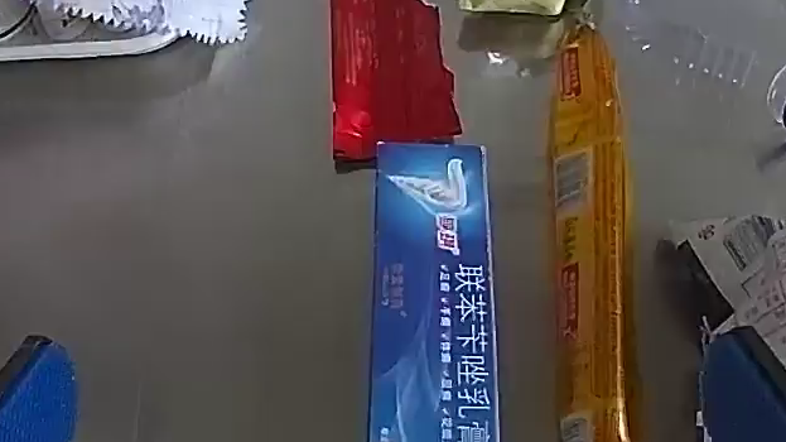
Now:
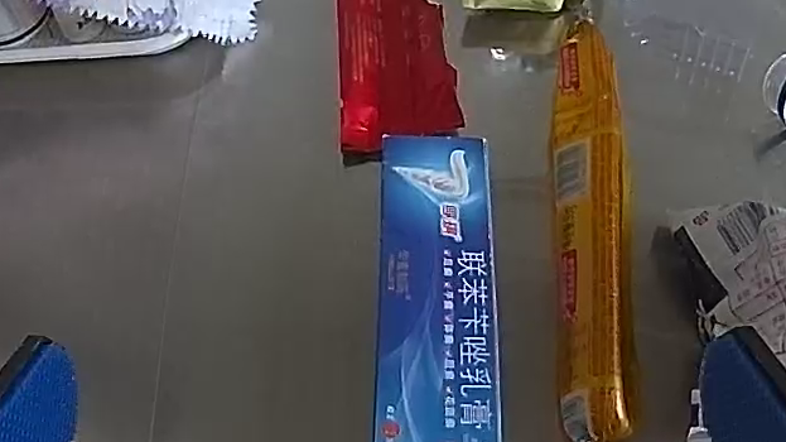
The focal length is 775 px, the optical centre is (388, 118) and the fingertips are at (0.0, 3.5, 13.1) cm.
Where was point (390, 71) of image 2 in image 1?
[384, 73]
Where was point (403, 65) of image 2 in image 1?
[397, 67]
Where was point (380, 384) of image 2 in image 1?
[374, 404]
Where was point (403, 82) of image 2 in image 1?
[397, 86]
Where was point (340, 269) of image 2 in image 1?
[331, 281]
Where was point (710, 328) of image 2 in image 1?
[713, 339]
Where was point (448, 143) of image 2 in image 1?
[445, 151]
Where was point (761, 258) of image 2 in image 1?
[770, 275]
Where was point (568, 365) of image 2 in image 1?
[569, 384]
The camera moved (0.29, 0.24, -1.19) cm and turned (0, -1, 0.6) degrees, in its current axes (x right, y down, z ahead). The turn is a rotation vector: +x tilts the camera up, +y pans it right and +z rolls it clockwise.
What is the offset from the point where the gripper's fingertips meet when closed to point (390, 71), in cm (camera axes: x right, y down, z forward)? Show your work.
Match in image 1: (384, 73)
Lens distortion: small
Corrected for the turn = (384, 73) rotated by (0, 1, -0.6) degrees = (397, 73)
Parallax in x = 397 - 390 = 7 px, too small to triangulate
Estimated depth ~ 35.2 cm
Right of the camera = (x - centre x) * depth / focal length = (390 - 388) * 35.2 / 775 = 0.1 cm
Down from the camera = (y - centre y) * depth / focal length = (71 - 118) * 35.2 / 775 = -2.1 cm
Offset = (right, down, depth) - fingertips = (0.1, -2.1, 35.2) - (0.0, 3.5, 13.1) = (0.1, -5.6, 22.1) cm
Would closing now pinch that exact spot? no
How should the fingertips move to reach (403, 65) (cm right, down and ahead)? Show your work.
Match in image 1: (397, 67)
Lens distortion: small
Corrected for the turn = (397, 67) rotated by (0, 1, -0.6) degrees = (410, 67)
Parallax in x = 410 - 403 = 7 px, too small to triangulate
Estimated depth ~ 35.2 cm
Right of the camera = (x - centre x) * depth / focal length = (403 - 388) * 35.2 / 775 = 0.7 cm
Down from the camera = (y - centre y) * depth / focal length = (65 - 118) * 35.2 / 775 = -2.4 cm
Offset = (right, down, depth) - fingertips = (0.7, -2.4, 35.2) - (0.0, 3.5, 13.1) = (0.7, -5.9, 22.1) cm
Would closing now pinch that exact spot? no
